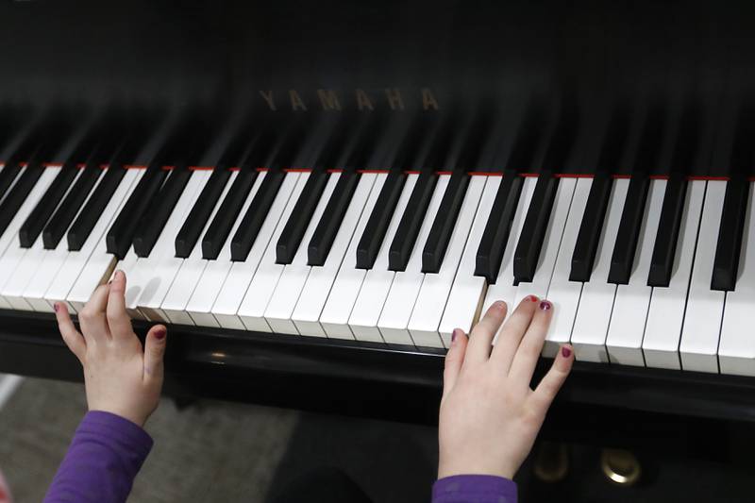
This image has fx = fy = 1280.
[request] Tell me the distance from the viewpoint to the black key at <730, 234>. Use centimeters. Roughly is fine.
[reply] 86
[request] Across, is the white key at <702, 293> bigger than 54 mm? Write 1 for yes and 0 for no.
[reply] 0
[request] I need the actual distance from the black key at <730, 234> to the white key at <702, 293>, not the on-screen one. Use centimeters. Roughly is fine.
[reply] 5
